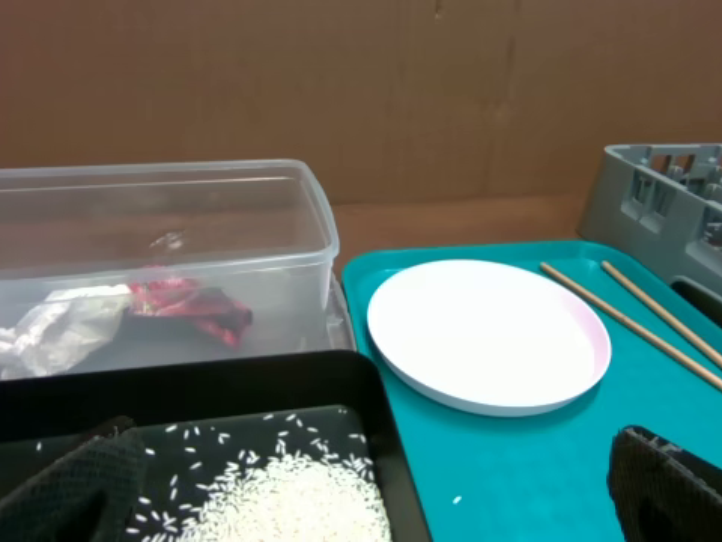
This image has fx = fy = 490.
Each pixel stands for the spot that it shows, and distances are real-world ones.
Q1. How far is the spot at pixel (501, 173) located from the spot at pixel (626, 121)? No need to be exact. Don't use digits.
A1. Nineteen centimetres

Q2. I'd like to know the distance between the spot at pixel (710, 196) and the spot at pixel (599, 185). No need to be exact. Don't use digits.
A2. Fifteen centimetres

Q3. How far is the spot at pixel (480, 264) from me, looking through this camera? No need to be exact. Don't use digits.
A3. Forty-five centimetres

